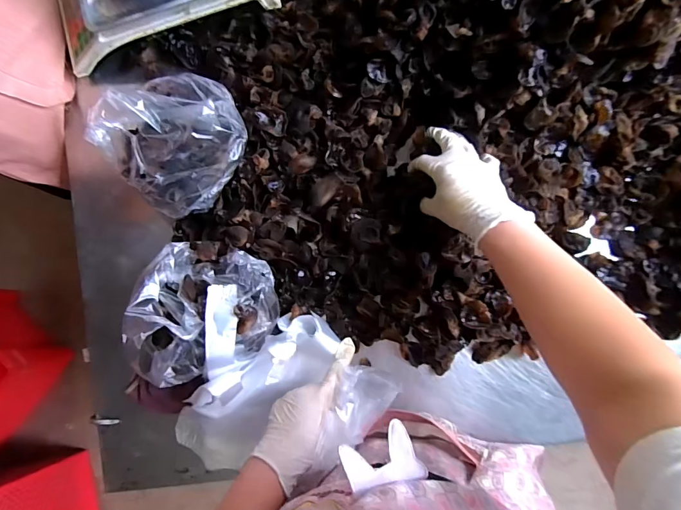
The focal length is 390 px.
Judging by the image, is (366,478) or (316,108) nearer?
(366,478)

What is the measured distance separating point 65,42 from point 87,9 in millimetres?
105

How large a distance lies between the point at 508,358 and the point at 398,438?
0.29 meters

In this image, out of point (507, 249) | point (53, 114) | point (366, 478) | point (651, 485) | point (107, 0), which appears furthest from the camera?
point (53, 114)

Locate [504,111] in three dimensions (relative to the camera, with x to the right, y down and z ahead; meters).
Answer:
(0.196, -0.175, 0.505)

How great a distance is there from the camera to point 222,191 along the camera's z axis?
0.52 metres

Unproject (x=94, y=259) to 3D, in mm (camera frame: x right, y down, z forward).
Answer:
(-385, 8, 576)

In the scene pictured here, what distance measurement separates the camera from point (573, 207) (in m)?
0.54

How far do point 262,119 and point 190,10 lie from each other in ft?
0.60

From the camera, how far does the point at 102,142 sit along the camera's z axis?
47.5cm

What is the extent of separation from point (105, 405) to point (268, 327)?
1.042 feet

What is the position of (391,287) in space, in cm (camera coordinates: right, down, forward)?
(6.6, 4.4, 54.1)

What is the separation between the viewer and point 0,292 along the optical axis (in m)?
1.13

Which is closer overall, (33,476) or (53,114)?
(53,114)

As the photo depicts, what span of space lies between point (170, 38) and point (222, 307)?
0.41 meters

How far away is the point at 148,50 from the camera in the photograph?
0.57 m

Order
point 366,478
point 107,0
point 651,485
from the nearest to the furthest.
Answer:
point 651,485
point 366,478
point 107,0

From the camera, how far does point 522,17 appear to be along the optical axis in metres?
0.43

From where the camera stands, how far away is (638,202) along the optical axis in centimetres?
53.7

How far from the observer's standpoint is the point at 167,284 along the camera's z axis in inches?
18.94

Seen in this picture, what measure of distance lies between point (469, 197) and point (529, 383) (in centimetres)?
26.9

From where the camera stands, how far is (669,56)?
46.0cm

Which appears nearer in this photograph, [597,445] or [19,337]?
[597,445]
